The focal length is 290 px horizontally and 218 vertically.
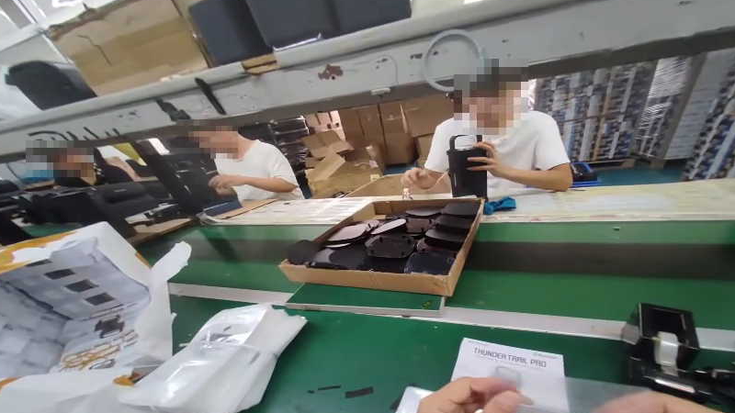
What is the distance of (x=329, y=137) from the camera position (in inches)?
196.58

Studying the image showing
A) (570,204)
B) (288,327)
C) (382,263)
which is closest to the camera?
(288,327)

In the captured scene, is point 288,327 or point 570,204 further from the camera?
point 570,204

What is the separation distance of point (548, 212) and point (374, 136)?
483.8 cm

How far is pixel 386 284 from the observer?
466 millimetres

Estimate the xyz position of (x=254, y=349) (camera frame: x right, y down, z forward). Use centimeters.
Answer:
(-15.9, 26.2, 38.2)

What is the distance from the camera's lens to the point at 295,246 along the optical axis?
26.32 inches

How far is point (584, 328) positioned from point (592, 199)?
0.622 metres

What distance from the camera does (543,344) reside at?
313 mm

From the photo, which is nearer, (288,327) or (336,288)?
(288,327)

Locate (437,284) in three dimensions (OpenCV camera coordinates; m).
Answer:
(0.110, 0.164, 0.425)

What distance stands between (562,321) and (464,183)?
602mm

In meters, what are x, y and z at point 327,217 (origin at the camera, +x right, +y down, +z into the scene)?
(-0.135, 0.055, 1.050)

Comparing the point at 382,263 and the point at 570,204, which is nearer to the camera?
the point at 382,263

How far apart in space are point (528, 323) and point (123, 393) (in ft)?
1.794

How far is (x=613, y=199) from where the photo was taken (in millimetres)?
748

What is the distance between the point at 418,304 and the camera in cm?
43.7

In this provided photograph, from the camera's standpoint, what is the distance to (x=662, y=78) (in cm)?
286.1

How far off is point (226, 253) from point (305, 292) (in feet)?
2.975

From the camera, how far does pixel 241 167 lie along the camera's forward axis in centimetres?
172.9

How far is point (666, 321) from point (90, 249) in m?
0.887

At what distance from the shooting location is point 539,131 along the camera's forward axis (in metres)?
0.954

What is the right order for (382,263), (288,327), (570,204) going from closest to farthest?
(288,327) → (382,263) → (570,204)
